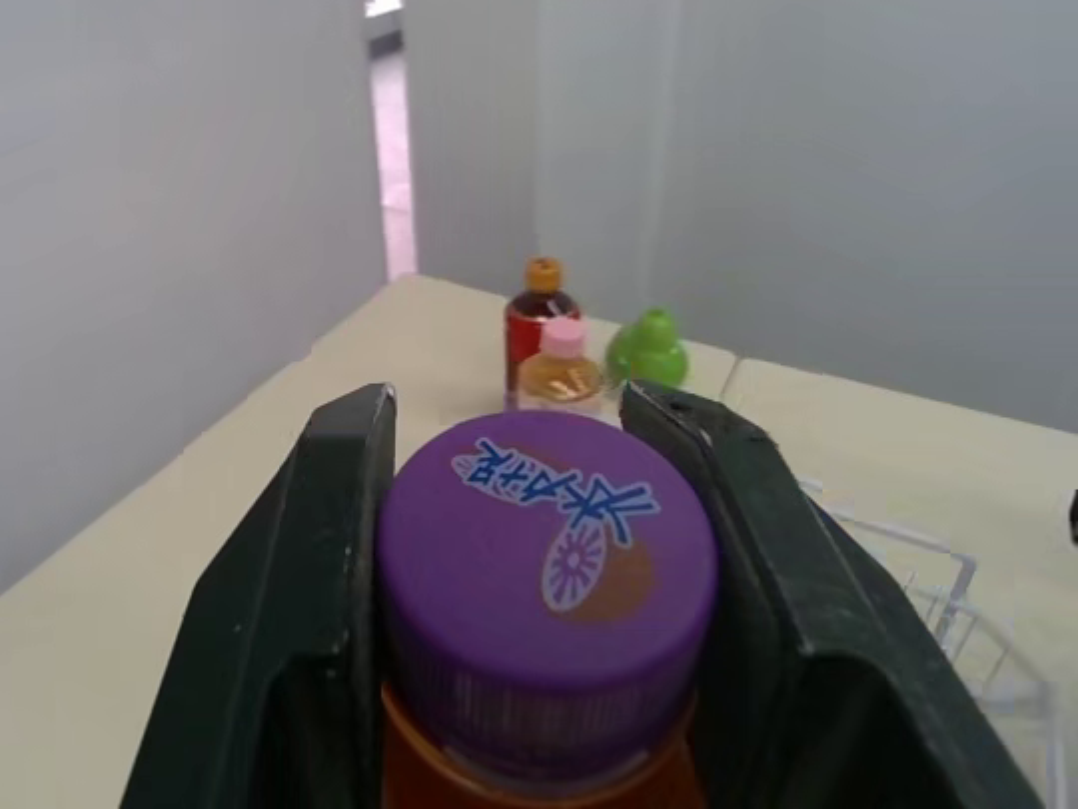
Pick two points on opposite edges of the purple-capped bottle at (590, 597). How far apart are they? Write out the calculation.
True size ~ 2.7 cm
Edges: (386, 597), (713, 597)
Size in the image = 713 - 386 = 327 px
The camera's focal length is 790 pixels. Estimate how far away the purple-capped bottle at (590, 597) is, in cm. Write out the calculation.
Distance from the camera = focal length * true size / size in the image = 790 * 2.7 / 327 = 6.5 cm
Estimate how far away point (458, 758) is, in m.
0.067
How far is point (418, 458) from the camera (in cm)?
7.8
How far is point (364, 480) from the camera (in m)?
0.072
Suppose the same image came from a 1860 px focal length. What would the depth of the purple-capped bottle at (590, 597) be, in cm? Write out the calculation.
Distance from the camera = focal length * true size / size in the image = 1860 * 2.7 / 327 = 15.4 cm
